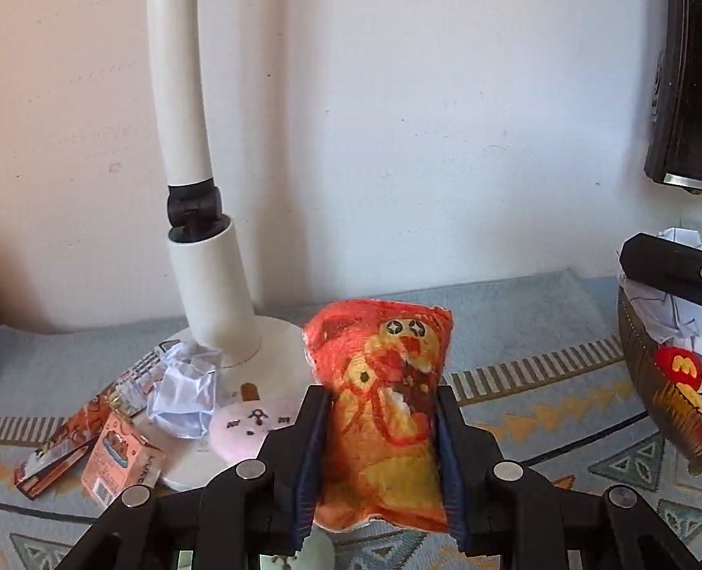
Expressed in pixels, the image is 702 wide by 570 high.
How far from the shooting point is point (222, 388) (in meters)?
0.209

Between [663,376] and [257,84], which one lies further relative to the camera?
[257,84]

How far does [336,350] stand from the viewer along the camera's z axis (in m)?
0.114

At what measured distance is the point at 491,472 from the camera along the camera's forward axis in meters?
0.071

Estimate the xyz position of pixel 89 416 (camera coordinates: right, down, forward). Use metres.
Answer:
(-0.174, 0.084, 0.203)

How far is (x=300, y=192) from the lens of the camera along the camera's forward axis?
288 millimetres

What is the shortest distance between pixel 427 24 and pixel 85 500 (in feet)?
1.297

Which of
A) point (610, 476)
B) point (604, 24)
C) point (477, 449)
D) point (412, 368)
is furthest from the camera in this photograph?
point (604, 24)

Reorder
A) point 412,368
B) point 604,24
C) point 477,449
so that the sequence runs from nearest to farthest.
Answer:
1. point 477,449
2. point 412,368
3. point 604,24

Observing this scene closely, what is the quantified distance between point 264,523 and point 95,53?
0.996 feet

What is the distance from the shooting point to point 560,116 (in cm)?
27.6

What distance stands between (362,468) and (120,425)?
0.175 metres

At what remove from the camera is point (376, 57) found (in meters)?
0.239

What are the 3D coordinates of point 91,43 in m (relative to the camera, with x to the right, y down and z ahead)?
(-0.190, -0.174, 0.193)

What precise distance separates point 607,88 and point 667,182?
12.0 cm

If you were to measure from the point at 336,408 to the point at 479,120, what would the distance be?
258mm

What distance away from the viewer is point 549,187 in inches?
12.35

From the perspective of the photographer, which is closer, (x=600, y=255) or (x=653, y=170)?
(x=653, y=170)

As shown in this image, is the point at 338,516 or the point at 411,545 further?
the point at 411,545

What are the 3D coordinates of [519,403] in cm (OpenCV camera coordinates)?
(11.9, 8.4, 24.7)

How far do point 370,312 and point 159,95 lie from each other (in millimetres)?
162

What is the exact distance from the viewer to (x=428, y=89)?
0.256 metres

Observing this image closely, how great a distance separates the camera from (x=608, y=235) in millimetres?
352
